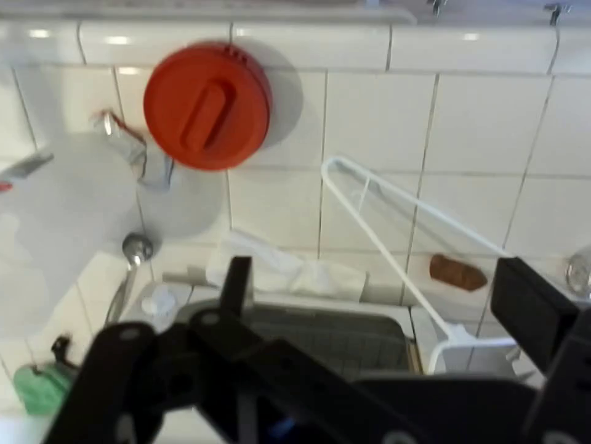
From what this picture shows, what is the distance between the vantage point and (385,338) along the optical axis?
571 millimetres

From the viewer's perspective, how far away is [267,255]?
587 mm

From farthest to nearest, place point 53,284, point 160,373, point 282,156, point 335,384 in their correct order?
1. point 282,156
2. point 53,284
3. point 160,373
4. point 335,384

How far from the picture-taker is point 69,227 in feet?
1.369

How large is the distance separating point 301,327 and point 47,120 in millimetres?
397

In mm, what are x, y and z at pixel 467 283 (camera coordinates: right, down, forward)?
(218, 79, 572)

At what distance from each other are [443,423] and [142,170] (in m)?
0.510

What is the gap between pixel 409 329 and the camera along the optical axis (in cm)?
58.7

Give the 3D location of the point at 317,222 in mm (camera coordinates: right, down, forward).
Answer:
(28, 0, 566)

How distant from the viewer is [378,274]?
60.0 centimetres

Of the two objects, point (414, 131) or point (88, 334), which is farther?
point (88, 334)

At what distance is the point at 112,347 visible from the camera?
0.102 meters

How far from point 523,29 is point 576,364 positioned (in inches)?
17.76

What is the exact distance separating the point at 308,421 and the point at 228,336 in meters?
0.036

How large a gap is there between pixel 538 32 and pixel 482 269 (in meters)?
0.279

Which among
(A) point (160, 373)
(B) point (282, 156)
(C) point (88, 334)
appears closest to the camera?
(A) point (160, 373)

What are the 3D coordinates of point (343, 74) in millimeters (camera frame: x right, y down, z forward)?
(51, -156, 476)

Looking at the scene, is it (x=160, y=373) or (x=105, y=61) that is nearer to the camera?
(x=160, y=373)

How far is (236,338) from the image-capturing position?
0.351 ft

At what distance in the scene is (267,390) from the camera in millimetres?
86

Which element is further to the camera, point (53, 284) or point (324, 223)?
point (324, 223)

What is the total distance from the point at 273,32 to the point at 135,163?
217mm

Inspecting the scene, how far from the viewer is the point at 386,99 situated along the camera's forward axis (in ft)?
1.594
